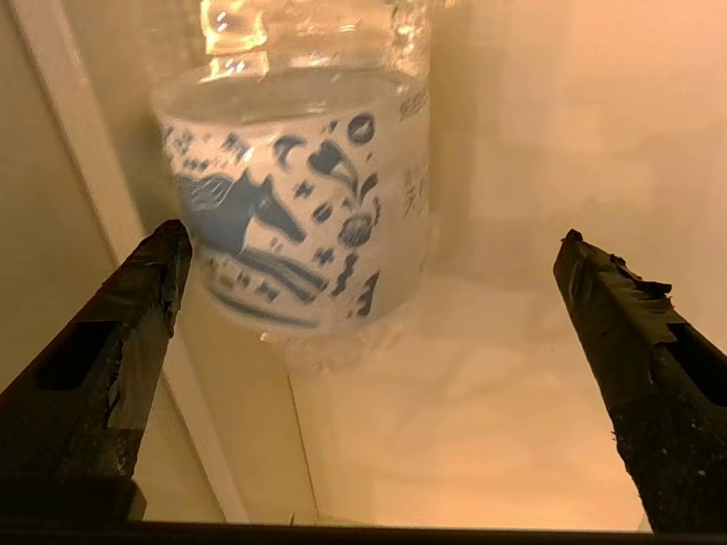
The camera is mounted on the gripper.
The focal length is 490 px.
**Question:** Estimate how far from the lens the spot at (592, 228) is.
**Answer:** 17.2 cm

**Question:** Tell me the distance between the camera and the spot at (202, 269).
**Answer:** 12.6 cm

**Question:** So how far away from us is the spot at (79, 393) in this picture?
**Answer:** 6.8 cm

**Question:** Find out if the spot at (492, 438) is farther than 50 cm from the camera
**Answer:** no

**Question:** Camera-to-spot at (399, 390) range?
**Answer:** 23.4 cm

